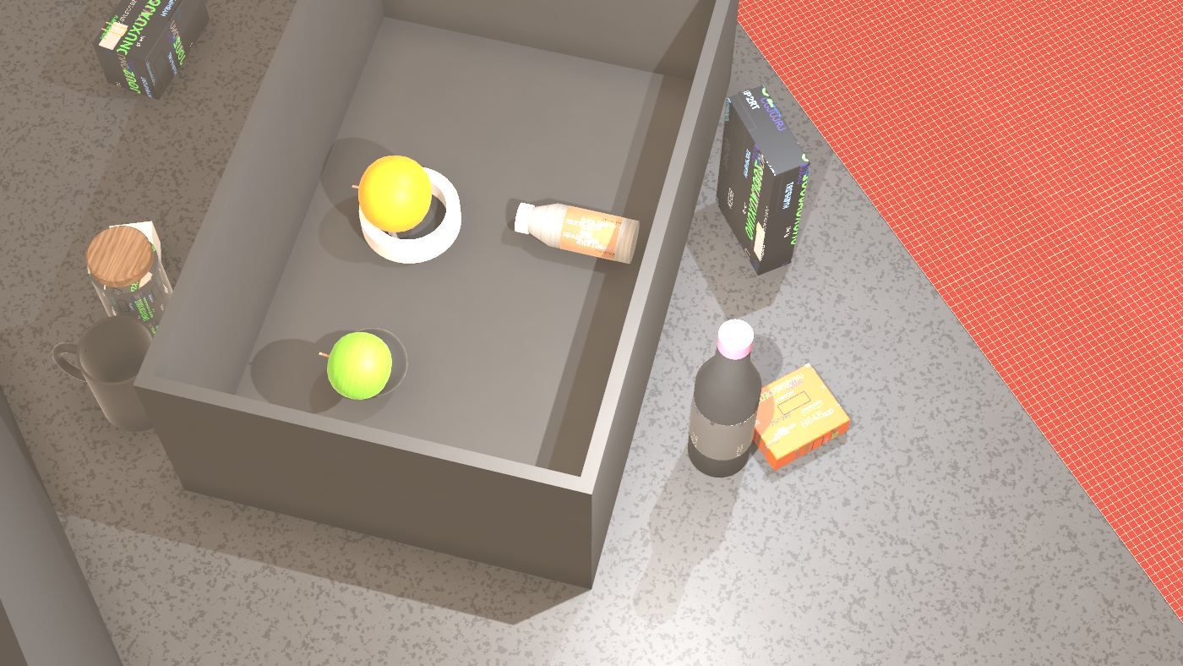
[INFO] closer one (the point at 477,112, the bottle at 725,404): bottle at 725,404
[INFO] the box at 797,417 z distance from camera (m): 1.7
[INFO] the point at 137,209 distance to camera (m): 1.9
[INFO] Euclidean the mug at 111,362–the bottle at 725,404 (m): 0.6
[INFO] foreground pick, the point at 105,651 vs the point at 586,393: point at 105,651
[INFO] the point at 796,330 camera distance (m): 1.8
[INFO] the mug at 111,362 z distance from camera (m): 1.7
